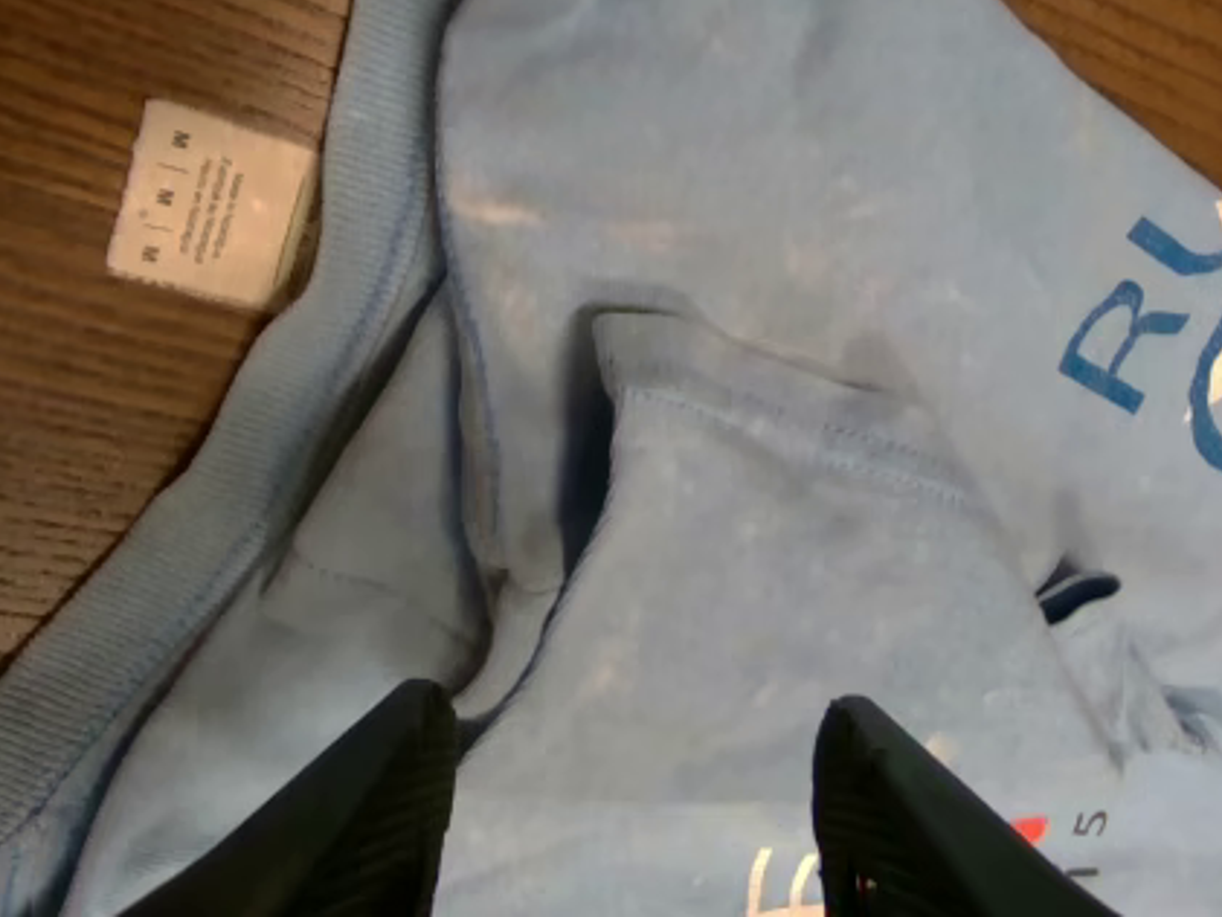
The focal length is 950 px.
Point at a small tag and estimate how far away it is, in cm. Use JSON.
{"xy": [222, 178], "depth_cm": 14.1}
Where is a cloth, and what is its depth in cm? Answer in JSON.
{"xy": [970, 361], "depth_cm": 20.3}
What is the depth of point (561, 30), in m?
0.15
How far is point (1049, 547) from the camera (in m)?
0.23
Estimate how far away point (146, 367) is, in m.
0.14
